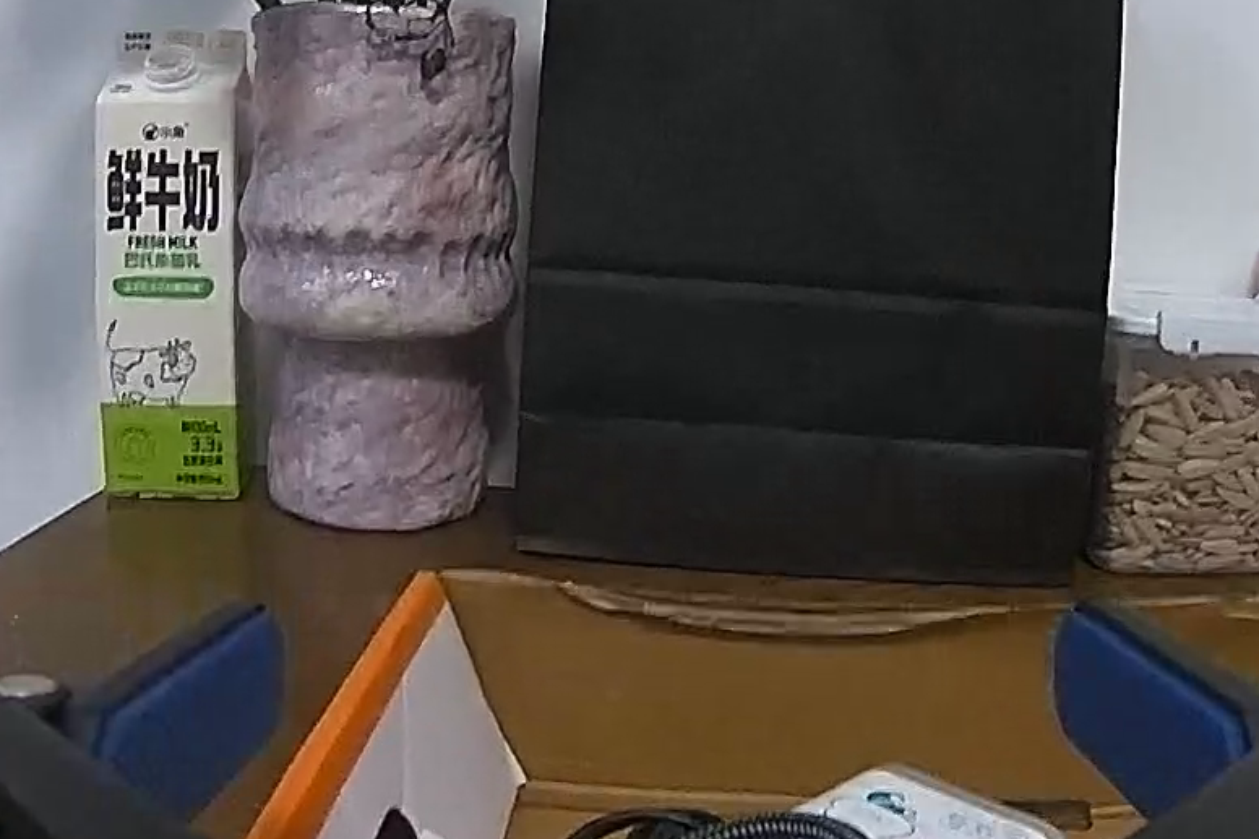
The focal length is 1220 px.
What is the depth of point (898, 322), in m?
0.513
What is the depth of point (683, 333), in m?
0.523
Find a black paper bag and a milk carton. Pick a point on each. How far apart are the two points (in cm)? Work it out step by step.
Black paper bag: at (821, 211), depth: about 51.3 cm
Milk carton: at (172, 101), depth: about 54.3 cm
Offset in the image plane: about 30.9 cm
Depth offset = 54.3 - 51.3 = 3.0 cm
Distance = sqrt(offset in the image plane^2 + depth offset^2) = sqrt(30.9^2 + 3.0^2) = 31.0 cm
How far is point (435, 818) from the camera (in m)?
0.259
